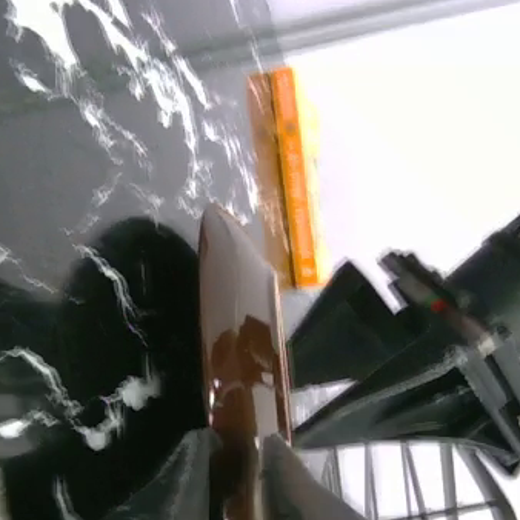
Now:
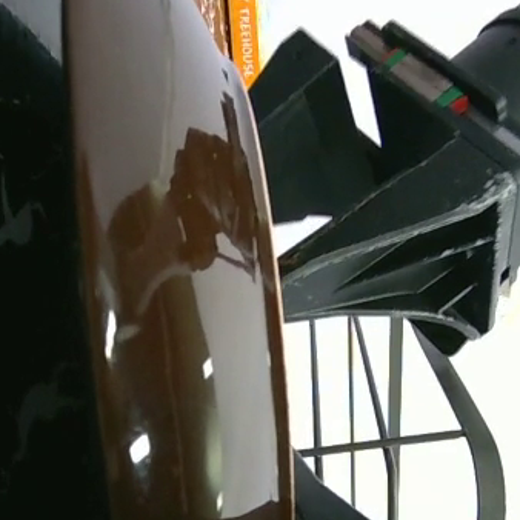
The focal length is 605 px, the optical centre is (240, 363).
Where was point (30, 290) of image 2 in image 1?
[159, 426]
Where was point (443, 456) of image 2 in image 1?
out of view
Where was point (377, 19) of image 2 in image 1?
[414, 206]
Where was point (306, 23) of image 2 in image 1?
[354, 213]
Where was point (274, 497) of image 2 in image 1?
moved
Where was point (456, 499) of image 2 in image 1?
out of view
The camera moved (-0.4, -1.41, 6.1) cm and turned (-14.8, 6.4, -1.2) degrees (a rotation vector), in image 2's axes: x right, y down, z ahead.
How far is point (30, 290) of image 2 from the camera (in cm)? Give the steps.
Same point in image 1: (159, 426)
Lens distortion: small
With the camera's turn undone = (159, 426) rotated by (14.8, -6.4, 1.2) degrees = (88, 266)
Shift in x = 88 - 30 = 58 px
Pixels from centre = 88 - 240 = -152 px
Depth = (focal length * move right - pixels from centre * move ahead) / shift = (605 * (-0.4) - (-152) * 6.1) / 58 = (-242 - (-927.2)) / 58 = 685.2 / 58 = 11.8 cm
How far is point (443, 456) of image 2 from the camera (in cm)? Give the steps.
Same point in image 1: out of view, so can't triangulate
Depth ≈ 76.9 cm
